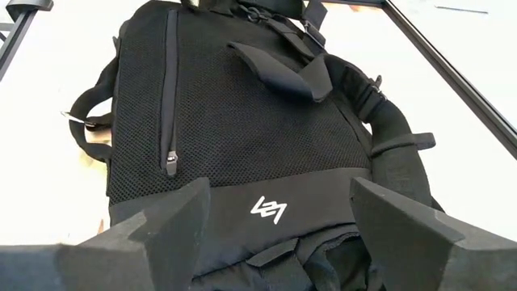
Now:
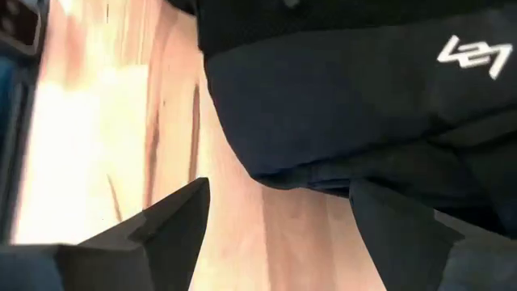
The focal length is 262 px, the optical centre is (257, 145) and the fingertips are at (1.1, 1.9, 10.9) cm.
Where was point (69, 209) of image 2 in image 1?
out of view
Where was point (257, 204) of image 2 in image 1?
out of view
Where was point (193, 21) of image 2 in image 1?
[104, 167]
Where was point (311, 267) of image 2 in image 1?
out of view
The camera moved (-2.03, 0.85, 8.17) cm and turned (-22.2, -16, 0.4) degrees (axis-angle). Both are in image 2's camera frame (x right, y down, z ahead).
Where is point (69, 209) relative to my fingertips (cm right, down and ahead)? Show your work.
Match in image 1: out of view, so can't triangulate
Depth ≈ 19.6 cm
Right of the camera = (x - centre x) * depth / focal length = (69 - 257) * 19.6 / 262 = -14.1 cm
Down from the camera = (y - centre y) * depth / focal length = (209 - 145) * 19.6 / 262 = 4.8 cm
From the fingertips = (right, down, depth) - fingertips = (-14.1, 4.8, 19.6) - (1.1, 1.9, 10.9) = (-15.2, 2.9, 8.7) cm
Between the fingers? no
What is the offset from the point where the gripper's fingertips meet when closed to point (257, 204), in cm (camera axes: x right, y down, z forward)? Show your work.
Match in image 1: out of view, so can't triangulate
Depth ≈ 18.8 cm
Right of the camera = (x - centre x) * depth / focal length = (257 - 257) * 18.8 / 262 = 0.0 cm
Down from the camera = (y - centre y) * depth / focal length = (204 - 145) * 18.8 / 262 = 4.2 cm
From the fingertips = (right, down, depth) - fingertips = (0.0, 4.2, 18.8) - (1.1, 1.9, 10.9) = (-1.1, 2.3, 7.9) cm
Between the fingers? no
